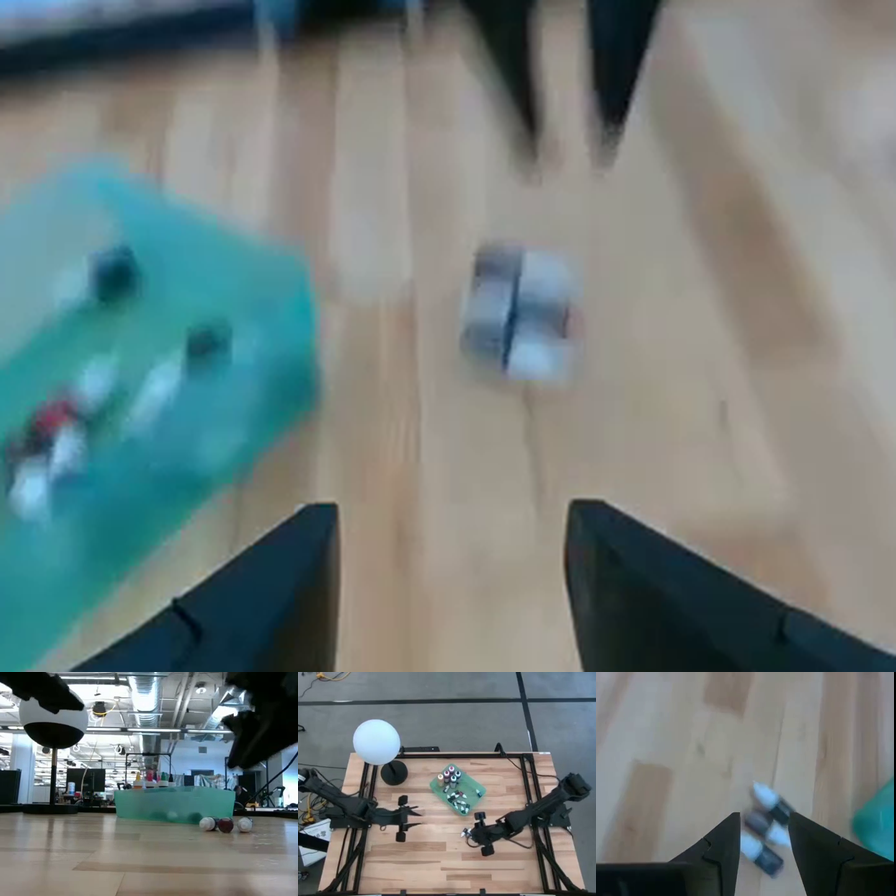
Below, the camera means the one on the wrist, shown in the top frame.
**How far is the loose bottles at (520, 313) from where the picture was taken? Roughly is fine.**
371 mm.

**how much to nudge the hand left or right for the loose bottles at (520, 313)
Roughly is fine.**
Right: 50 mm.

